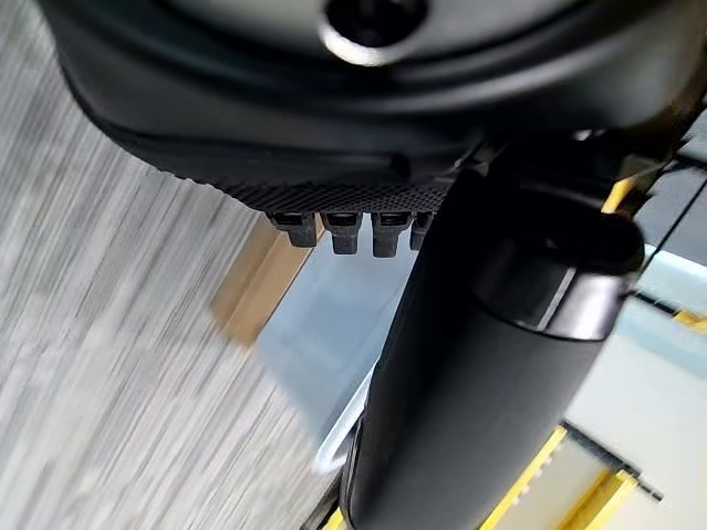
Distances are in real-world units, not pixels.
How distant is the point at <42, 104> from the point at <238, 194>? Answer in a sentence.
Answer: The point at <42, 104> lies at a distance from the point at <238, 194> of about 0.600m.
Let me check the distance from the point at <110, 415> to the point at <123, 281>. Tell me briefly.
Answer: Straight-line distance, the point at <110, 415> to the point at <123, 281>: 0.371m.
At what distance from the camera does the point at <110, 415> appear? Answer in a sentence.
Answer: The depth of the point at <110, 415> is 0.806m.
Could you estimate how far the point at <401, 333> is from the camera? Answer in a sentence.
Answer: The depth of the point at <401, 333> is 0.067m.
